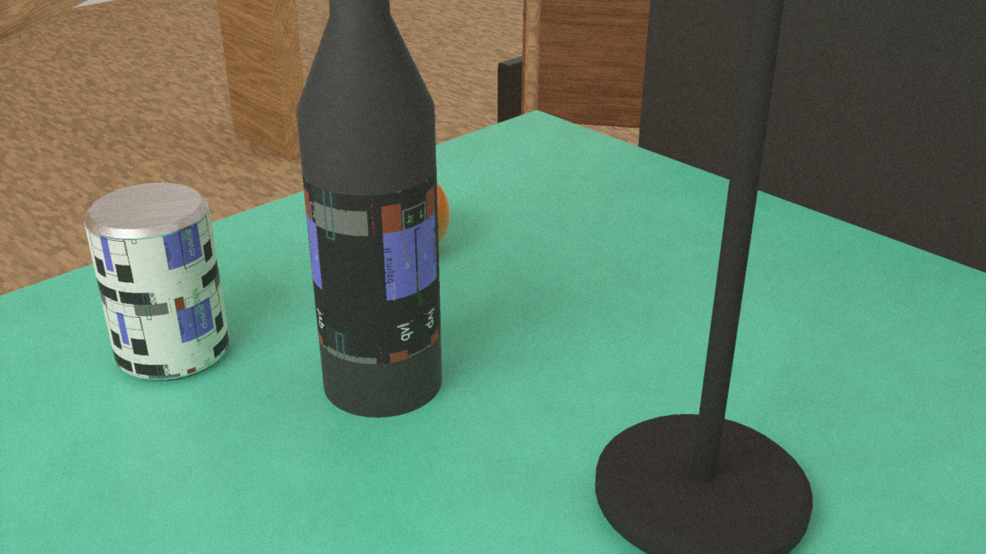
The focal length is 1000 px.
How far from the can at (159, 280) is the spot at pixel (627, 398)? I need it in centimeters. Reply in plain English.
Taking depth into account, the spot at pixel (627, 398) and the can at (159, 280) are 29.7 centimeters apart.
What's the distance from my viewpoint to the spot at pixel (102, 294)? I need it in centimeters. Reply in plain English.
In this image, the depth of the spot at pixel (102, 294) is roughly 62.4 centimeters.
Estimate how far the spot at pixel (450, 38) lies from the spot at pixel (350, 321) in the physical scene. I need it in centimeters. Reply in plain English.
Measured point to point, the spot at pixel (350, 321) and the spot at pixel (450, 38) are 401.2 centimeters apart.
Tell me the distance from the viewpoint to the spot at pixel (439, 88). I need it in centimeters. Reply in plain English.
As far as I can tell, the spot at pixel (439, 88) is 386.5 centimeters from the camera.
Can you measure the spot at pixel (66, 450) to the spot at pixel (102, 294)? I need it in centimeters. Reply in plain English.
The distance from the spot at pixel (66, 450) to the spot at pixel (102, 294) is 9.8 centimeters.
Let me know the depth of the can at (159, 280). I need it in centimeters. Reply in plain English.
The depth at the can at (159, 280) is 60.6 centimeters.
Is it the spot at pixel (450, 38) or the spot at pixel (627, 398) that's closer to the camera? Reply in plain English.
From the camera's viewpoint, the closer of the spot at pixel (450, 38) and the spot at pixel (627, 398) is the spot at pixel (627, 398).
